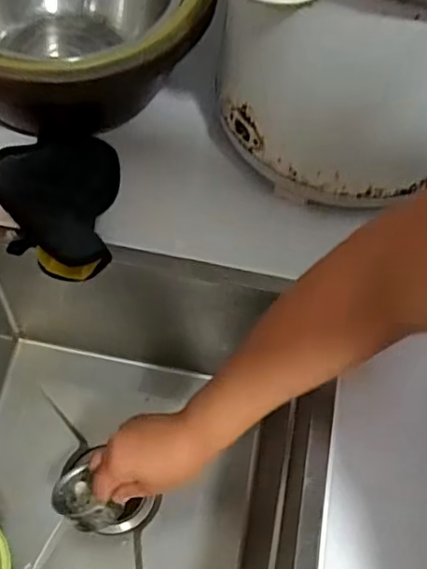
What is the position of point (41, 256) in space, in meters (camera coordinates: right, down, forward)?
(-0.173, -0.025, 0.568)

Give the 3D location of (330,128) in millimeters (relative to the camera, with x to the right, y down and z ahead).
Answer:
(97, -128, 553)

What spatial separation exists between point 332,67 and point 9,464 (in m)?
0.53

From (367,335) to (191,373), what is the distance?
0.35 metres

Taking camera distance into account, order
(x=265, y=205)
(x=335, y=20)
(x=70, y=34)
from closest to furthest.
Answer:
(x=335, y=20) < (x=265, y=205) < (x=70, y=34)

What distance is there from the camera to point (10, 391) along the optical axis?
692 millimetres

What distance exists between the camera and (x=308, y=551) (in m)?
0.45

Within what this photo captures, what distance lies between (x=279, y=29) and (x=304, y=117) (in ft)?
0.25

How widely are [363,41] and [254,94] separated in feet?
0.36

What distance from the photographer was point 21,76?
1.738 ft

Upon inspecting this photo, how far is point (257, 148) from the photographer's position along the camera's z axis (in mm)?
607

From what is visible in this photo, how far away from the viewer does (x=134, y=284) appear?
1.991 feet

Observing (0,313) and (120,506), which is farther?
(0,313)

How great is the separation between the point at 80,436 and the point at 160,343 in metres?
0.15

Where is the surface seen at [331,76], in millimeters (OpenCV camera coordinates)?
(89, -158, 518)

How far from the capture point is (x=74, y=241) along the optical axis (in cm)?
56.1

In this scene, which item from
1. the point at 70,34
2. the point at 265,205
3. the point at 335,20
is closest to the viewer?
the point at 335,20

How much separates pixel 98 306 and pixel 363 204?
0.967 feet

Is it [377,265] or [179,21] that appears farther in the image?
[179,21]

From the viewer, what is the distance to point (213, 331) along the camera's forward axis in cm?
65.2

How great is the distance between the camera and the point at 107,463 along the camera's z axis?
0.49 meters

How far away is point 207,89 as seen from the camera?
69.3 centimetres

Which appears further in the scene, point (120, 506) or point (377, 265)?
point (120, 506)
